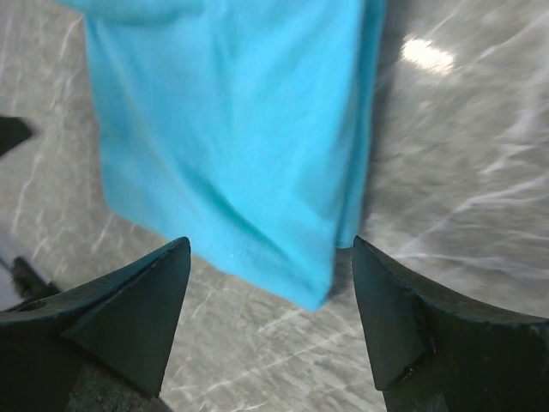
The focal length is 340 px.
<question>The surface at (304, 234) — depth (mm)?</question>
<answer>206 mm.</answer>
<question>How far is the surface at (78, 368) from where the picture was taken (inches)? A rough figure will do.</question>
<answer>3 in.</answer>
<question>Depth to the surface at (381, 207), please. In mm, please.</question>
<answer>195 mm.</answer>
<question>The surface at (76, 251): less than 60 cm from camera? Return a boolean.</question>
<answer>True</answer>
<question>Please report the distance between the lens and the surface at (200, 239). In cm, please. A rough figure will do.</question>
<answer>24 cm.</answer>
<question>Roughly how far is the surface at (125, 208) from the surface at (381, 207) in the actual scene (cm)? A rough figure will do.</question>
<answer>22 cm.</answer>
